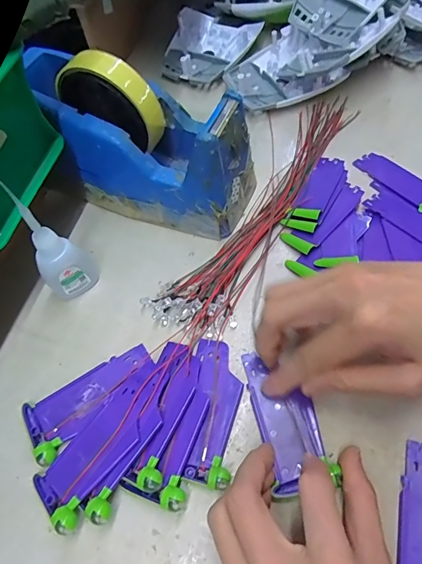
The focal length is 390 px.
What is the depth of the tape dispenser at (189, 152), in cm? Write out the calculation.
Edges: (34, 96), (251, 148)
Actual size ≈ 17.6 cm
Size in the image = √((251 − 34)² + (148 − 96)²) = 223 px
Depth = focal length × actual size ÷ size in the image = 390 × 17.6 ÷ 223 = 30.8 cm
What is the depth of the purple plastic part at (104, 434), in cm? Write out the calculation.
Edges: (159, 374), (43, 505)
Actual size ≈ 10.9 cm
Size in the image = √((159 − 43)² + (505 − 374)²) = 175 px
Depth = focal length × actual size ÷ size in the image = 390 × 10.9 ÷ 175 = 24.3 cm
